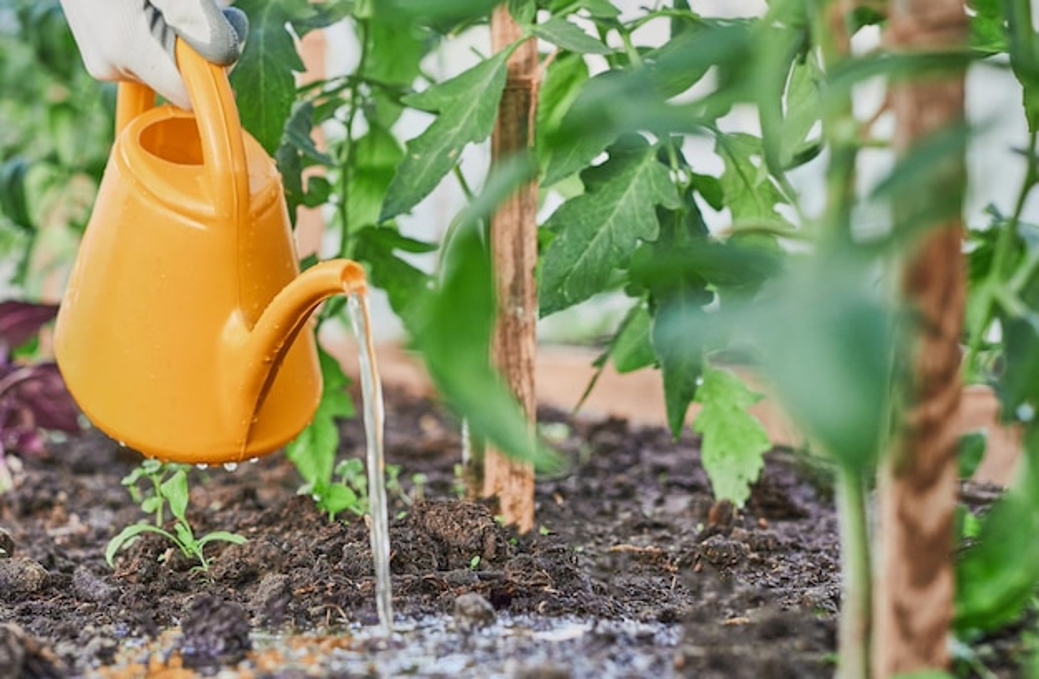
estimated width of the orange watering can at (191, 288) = 0.6 ft
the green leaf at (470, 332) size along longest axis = 0.4 ft
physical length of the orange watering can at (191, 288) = 0.9 ft
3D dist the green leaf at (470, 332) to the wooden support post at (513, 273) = 2.0 ft
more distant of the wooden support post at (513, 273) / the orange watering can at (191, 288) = the wooden support post
